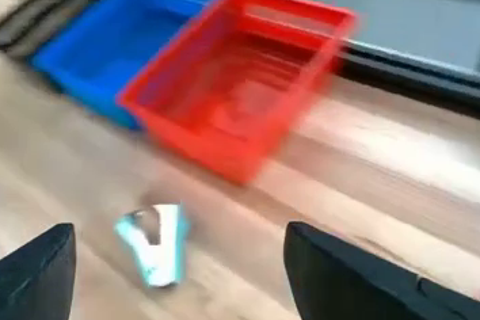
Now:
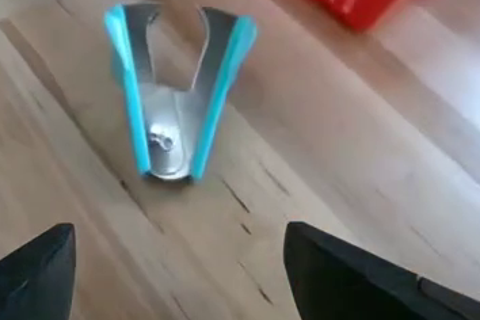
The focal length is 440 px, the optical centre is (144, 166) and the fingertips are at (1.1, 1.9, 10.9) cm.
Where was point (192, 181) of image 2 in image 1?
[175, 283]
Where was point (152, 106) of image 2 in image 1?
[147, 256]
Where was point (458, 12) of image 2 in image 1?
[291, 156]
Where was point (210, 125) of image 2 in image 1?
[174, 257]
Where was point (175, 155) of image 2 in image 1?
[163, 274]
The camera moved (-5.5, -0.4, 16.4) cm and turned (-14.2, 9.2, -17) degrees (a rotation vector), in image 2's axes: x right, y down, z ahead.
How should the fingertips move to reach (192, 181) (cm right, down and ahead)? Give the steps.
In image 1: (175, 283)
Lens distortion: small
With the camera's turn undone = (175, 283) rotated by (14.2, -9.2, 17) degrees = (86, 166)
Parallax in x = 86 - 192 = -106 px
Pixels from centre = 86 - 144 = -58 px
Depth = (focal length · move right - pixels from centre · move ahead) / parallax = (440 · (-5.5) - (-58) · 16.4) / (-106) = (-2420 - (-951.2)) / (-106) = -1468.8 / (-106) = 13.9 cm
Right of the camera = (x - centre x) · depth / focal length = (192 - 144) · 13.9 / 440 = 1.5 cm
Down from the camera = (y - centre y) · depth / focal length = (181 - 166) · 13.9 / 440 = 0.5 cm
From the fingertips = (right, down, depth) - fingertips = (1.5, 0.5, 13.9) - (1.1, 1.9, 10.9) = (0.4, -1.4, 3.0) cm
Between the fingers? no
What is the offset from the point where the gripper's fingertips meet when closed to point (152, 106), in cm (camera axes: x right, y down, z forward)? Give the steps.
In image 1: (147, 256)
Lens distortion: small
With the camera's turn undone = (147, 256) rotated by (14.2, -9.2, 17) degrees = (67, 134)
Parallax in x = 67 - 152 = -85 px
Pixels from centre = 67 - 144 = -77 px
Depth = (focal length · move right - pixels from centre · move ahead) / parallax = (440 · (-5.5) - (-77) · 16.4) / (-85) = (-2420 - (-1262.8)) / (-85) = -1157.2 / (-85) = 13.6 cm
Right of the camera = (x - centre x) · depth / focal length = (152 - 144) · 13.6 / 440 = 0.2 cm
Down from the camera = (y - centre y) · depth / focal length = (106 - 166) · 13.6 / 440 = -1.9 cm
From the fingertips = (right, down, depth) - fingertips = (0.2, -1.9, 13.6) - (1.1, 1.9, 10.9) = (-0.9, -3.8, 2.7) cm
Between the fingers? no
